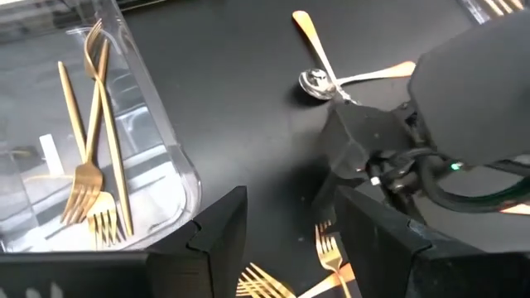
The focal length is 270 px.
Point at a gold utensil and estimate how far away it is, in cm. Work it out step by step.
Location: (328, 252)
Edge pixels: (321, 264), (341, 258)
Span in pixels = sqrt((341 - 321)**2 + (264 - 258)**2) = 21 px
Actual span ~ 2.4 cm
Depth = focal length * actual span / span in pixels = 270 * 2.4 / 21 = 30.9 cm
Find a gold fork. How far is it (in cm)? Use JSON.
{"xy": [260, 285], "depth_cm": 26.7}
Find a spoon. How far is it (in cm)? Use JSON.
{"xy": [319, 87], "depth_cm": 31.7}
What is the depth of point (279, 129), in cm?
31.7
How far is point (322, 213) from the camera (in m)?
0.305
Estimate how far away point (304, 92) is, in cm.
33.8
